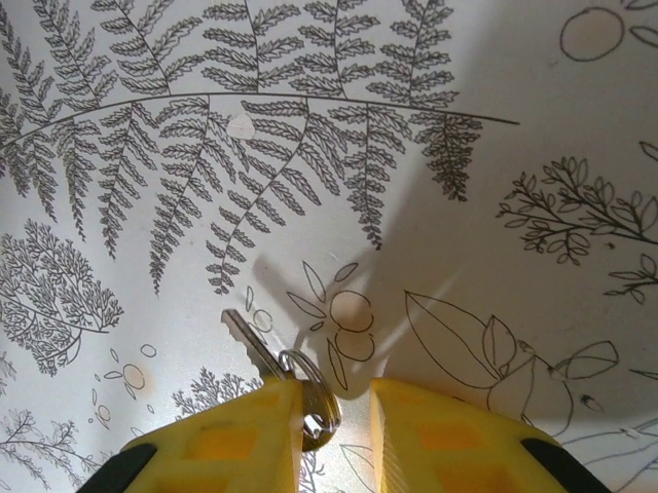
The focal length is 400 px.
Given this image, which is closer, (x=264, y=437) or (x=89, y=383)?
(x=264, y=437)

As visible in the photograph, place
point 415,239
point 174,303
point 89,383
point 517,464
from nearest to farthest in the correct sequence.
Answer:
1. point 517,464
2. point 415,239
3. point 174,303
4. point 89,383

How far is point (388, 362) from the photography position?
0.297 ft

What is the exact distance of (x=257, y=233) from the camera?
9.6cm

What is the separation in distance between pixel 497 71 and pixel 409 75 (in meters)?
0.015

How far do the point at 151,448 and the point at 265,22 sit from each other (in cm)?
8.3

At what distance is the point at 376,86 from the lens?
77 millimetres

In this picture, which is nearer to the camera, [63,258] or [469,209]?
[469,209]

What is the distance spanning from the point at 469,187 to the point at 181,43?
2.83 inches

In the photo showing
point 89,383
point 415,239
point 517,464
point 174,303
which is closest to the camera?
point 517,464

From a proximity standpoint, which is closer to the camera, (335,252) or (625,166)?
(625,166)

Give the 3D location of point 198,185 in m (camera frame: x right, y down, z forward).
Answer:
(-0.033, -0.015, 0.099)

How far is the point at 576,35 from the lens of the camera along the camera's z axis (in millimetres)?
63

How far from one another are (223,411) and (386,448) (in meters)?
0.031

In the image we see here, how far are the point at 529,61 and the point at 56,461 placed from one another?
0.209 meters

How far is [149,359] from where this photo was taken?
12.3 centimetres

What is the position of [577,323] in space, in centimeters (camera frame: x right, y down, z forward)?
(4.5, 1.4, 7.3)

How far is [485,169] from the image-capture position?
2.88 inches

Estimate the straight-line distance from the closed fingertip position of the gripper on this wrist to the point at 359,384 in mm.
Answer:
6

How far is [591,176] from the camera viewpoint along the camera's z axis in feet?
0.220

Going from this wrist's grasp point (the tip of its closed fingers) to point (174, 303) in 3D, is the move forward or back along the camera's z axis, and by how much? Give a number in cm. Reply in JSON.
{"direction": "forward", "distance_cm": 1.9}

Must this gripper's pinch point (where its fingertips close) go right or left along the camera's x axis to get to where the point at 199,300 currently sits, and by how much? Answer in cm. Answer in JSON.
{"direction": "left", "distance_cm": 3.7}

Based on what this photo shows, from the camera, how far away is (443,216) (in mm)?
78

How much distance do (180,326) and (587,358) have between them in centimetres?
9.9

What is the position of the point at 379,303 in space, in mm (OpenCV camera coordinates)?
(10, 13, 88)

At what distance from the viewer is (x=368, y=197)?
8.3 centimetres

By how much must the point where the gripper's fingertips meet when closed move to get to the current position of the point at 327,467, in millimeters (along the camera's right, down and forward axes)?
(-2, 23, 12)
